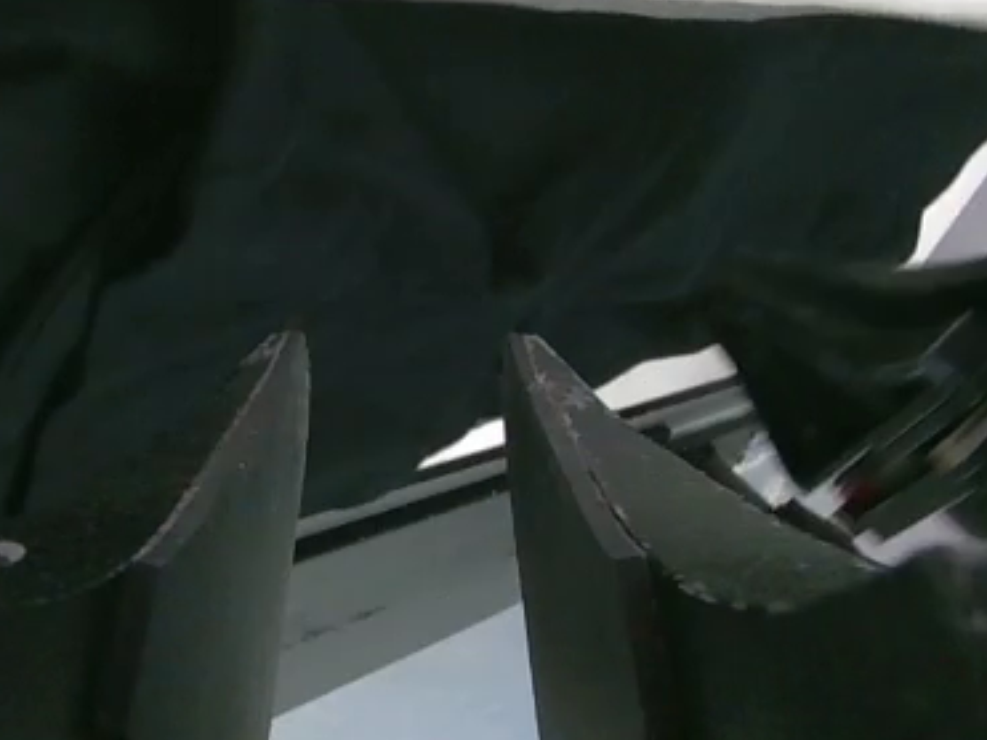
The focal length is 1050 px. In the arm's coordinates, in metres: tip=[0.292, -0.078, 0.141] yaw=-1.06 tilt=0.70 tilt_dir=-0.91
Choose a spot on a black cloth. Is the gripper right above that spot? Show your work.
Black cloth: pixel (91, 155)
Spot straight below the gripper: (70, 31)
Error right in the picture ≈ 0.003 m
Error up in the picture ≈ -0.044 m
Picture right, in the arm's axes = (cos(yaw), sin(yaw)) = (cos(-1.06), sin(-1.06)) = (0.489, -0.872)
Picture up, in the arm's axes = (-sin(yaw), cos(yaw)) = (0.872, 0.489)
Move = error right * picture right + error up * picture up = 0.003 * (0.489, -0.872) + (-0.044) * (0.872, 0.489) = (-0.037, -0.024) m
Target = tip + move = (0.292, -0.078) + (-0.037, -0.024) = (0.255, -0.102) m
Distance to move = sqrt((-0.037)^2 + (-0.024)^2) = 0.044 m
Lined up (within 0.02 m)? 0.044 >= 0.02, so no
